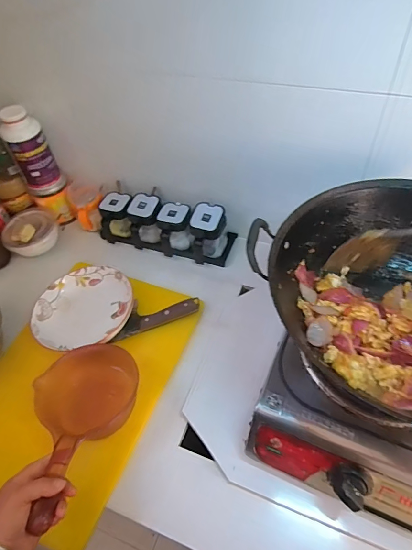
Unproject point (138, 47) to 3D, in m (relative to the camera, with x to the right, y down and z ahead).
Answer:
(-0.144, -0.483, 0.776)

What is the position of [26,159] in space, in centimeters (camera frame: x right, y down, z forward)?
(-39.4, -25.5, 80.2)

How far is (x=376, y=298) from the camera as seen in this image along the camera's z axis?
1.872 feet

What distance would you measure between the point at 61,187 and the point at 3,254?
21.3cm

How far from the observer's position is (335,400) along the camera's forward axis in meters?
0.515

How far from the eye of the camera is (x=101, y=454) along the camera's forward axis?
57.7 centimetres

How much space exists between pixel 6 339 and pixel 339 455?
2.169 feet

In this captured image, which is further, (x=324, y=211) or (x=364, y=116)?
(x=364, y=116)

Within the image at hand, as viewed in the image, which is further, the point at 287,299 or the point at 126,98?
the point at 126,98

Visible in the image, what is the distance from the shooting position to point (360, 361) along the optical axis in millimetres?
465

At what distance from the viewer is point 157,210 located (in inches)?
33.09

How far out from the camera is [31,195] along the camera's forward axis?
91.4cm

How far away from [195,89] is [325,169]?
1.191 ft

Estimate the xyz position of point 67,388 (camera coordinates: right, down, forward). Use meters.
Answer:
(-0.242, 0.197, 0.636)

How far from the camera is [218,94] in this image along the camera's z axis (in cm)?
86.2

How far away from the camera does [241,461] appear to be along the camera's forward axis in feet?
1.909

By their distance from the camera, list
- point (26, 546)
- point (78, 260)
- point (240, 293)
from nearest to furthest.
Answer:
point (26, 546)
point (240, 293)
point (78, 260)

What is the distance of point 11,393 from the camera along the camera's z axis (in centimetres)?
67.8

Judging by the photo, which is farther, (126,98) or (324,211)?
(126,98)

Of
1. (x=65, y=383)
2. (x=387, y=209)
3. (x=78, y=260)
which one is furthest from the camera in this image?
(x=78, y=260)

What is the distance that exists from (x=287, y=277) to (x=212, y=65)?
23.26 inches

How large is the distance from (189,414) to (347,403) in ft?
0.861

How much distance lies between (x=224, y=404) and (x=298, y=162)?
1.942 feet
